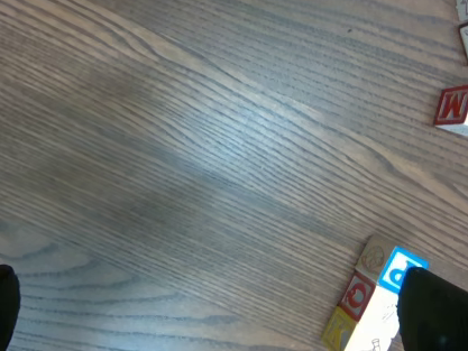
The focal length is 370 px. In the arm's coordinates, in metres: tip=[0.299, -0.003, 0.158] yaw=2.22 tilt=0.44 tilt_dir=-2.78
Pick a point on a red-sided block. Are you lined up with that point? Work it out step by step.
Red-sided block: at (360, 288)
Spot straight below the gripper: (170, 198)
Error right in the picture ≈ 0.138 m
Error up in the picture ≈ -0.065 m
Picture right, in the arm's axes = (cos(yaw), sin(yaw)) = (cos(2.22), sin(2.22)) = (-0.605, 0.797)
Picture up, in the arm's axes = (-sin(yaw), cos(yaw)) = (-0.797, -0.605)
Move = error right × picture right + error up × picture up = 0.138 × (-0.605, 0.797) + (-0.065) × (-0.797, -0.605) = (-0.032, 0.149) m
New position = tip + move = (0.299, -0.003) + (-0.032, 0.149) = (0.267, 0.146) m
Distance to move = √((-0.032)² + 0.149²) = 0.152 m
Lined up (within 0.02 m)? 0.152 ≥ 0.02, so no
